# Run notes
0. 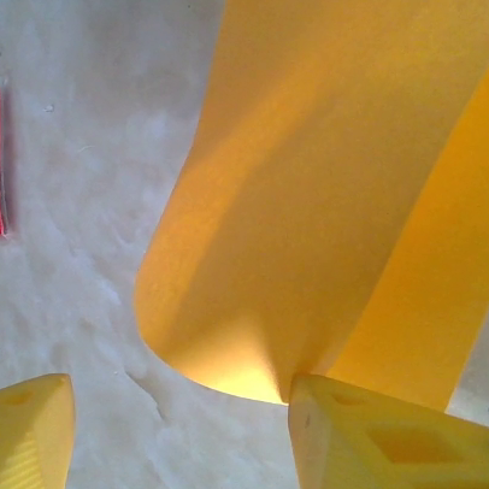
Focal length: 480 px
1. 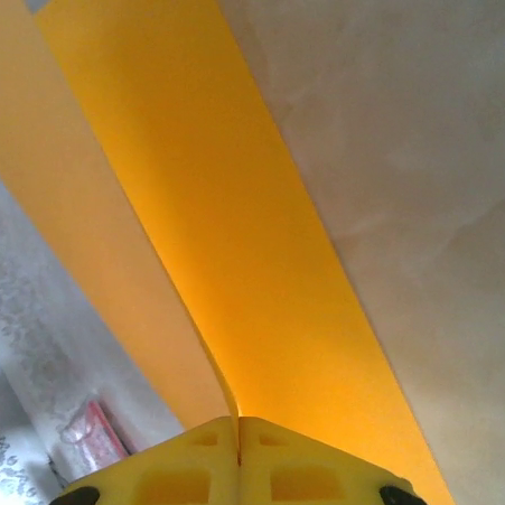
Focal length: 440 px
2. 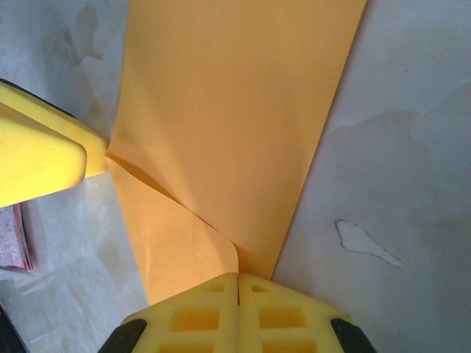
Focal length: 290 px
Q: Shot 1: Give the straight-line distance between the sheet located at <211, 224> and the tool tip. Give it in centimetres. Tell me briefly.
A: About 5.6 centimetres from the sheet located at <211, 224>.
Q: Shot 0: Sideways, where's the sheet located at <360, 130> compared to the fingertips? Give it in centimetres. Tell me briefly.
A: About 4.0 centimetres right, I think.
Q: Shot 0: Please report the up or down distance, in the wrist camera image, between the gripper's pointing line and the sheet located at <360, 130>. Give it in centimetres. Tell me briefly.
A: 4.5 centimetres up.
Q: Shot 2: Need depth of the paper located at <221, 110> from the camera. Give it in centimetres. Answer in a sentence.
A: It's about 9.3 centimetres away.
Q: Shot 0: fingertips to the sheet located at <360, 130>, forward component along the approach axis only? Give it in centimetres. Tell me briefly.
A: Approx. 3.4 centimetres.
